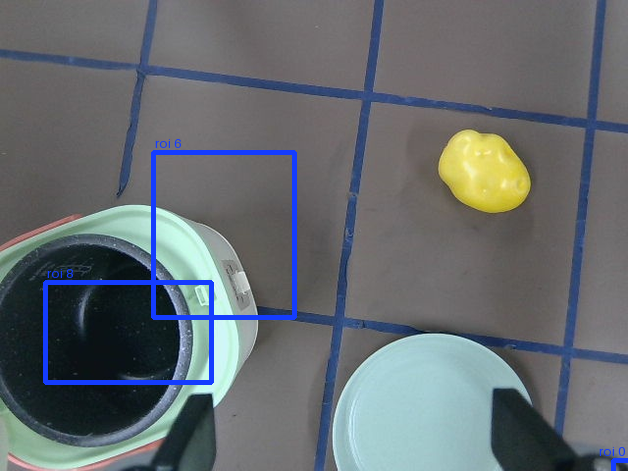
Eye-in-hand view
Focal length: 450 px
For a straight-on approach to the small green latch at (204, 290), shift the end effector 9 cm left and 1 cm up.
